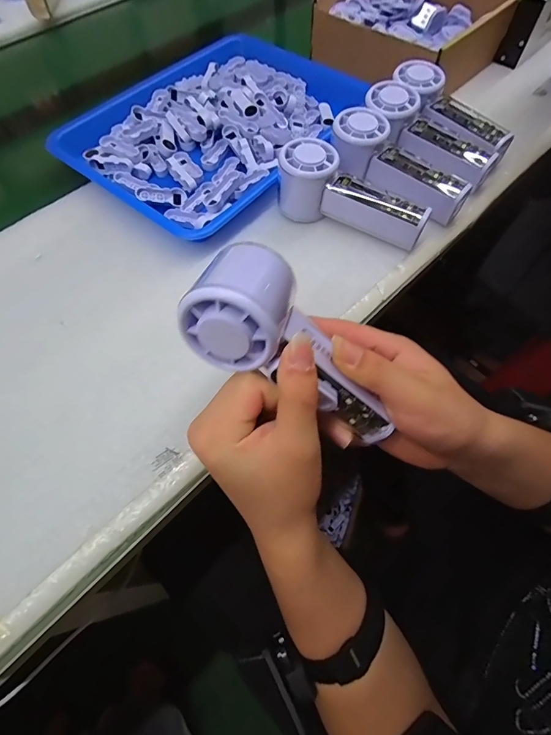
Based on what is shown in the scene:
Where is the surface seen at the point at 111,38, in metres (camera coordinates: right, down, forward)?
(-0.301, -0.605, 0.697)

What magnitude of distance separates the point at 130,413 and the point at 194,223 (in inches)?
7.98

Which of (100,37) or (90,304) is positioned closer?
(90,304)

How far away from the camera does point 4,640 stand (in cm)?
23.0

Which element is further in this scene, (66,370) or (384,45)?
(384,45)

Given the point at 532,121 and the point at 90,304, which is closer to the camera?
the point at 90,304

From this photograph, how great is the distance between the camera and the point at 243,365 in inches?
8.72

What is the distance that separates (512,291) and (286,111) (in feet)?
1.293

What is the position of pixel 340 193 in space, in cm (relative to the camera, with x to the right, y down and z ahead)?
(6.2, -16.6, 36.1)

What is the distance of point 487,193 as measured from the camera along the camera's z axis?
1.371 feet

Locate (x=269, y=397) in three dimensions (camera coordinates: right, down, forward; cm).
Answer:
(-0.3, 1.7, 22.0)

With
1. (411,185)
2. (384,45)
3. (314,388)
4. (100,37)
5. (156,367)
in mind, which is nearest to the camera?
(314,388)

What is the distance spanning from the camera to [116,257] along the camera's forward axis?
1.234ft

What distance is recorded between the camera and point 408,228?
353 millimetres

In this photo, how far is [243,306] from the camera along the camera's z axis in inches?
7.52

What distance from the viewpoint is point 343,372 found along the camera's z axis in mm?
233

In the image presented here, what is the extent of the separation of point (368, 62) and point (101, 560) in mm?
633

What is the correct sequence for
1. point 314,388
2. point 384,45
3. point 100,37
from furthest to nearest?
point 100,37, point 384,45, point 314,388

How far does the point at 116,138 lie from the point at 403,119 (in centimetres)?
31.7

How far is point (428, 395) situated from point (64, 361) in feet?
0.968

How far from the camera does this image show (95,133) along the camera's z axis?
1.503ft

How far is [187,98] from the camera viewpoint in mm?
483

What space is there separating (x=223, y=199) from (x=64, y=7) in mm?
619
